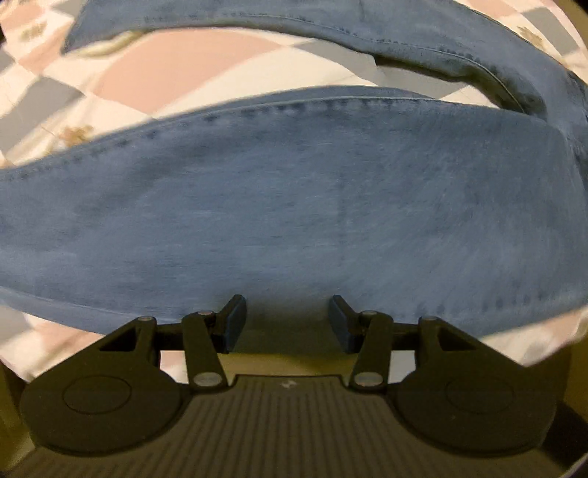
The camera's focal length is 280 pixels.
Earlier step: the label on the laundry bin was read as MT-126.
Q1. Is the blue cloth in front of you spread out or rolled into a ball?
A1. The blue cloth is spread out mostly flat.

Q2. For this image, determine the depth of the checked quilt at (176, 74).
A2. Its depth is about 20.5 cm.

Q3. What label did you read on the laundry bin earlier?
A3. MT-126

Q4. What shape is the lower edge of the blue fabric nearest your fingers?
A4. The lower edge is a wide, gentle curve.

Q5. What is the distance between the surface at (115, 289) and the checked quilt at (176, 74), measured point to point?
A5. Approximately 19.4 cm.

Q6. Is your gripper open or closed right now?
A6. It is open.

